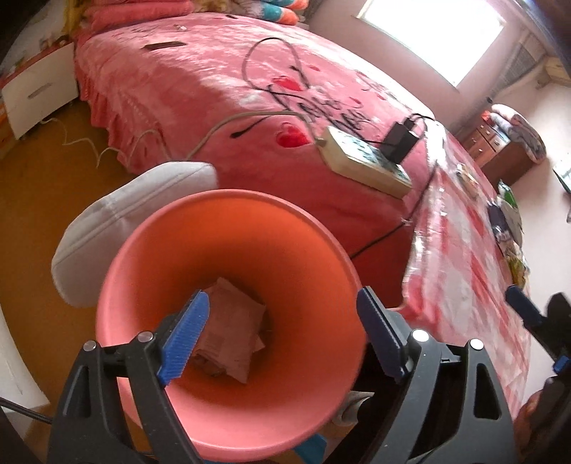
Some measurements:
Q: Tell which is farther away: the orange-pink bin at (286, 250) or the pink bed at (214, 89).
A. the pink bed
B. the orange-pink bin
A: A.
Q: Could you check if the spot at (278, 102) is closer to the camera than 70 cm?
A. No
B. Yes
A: B.
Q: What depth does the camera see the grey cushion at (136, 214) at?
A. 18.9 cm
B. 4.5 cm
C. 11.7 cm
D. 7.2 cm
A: A.
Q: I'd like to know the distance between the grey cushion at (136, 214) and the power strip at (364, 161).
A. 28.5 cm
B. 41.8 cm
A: A.
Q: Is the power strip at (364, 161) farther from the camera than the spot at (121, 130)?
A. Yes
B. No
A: B.
